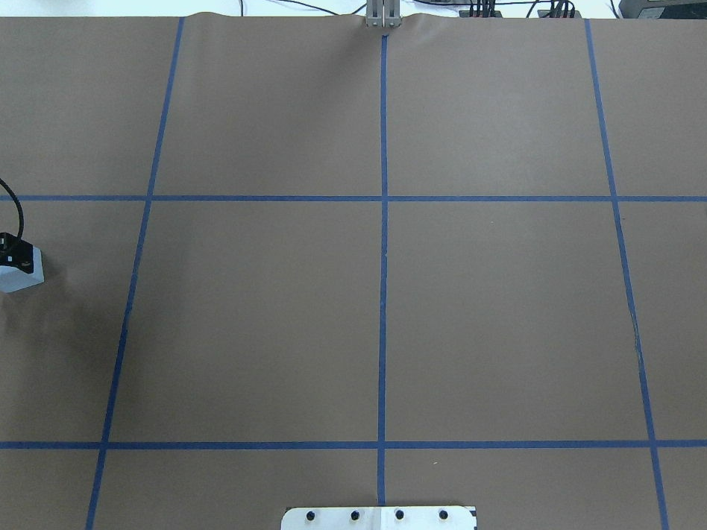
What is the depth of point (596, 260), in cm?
86.3
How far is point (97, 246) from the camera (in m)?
0.859
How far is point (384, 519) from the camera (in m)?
0.702
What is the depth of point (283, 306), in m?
0.831
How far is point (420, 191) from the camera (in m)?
0.907
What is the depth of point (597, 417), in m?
0.779
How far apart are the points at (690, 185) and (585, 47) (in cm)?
34.0
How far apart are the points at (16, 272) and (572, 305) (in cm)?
86.1
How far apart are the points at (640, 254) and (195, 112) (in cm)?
82.8
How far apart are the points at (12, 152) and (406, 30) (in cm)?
76.3
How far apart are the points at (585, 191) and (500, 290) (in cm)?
24.3
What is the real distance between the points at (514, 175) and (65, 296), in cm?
77.5
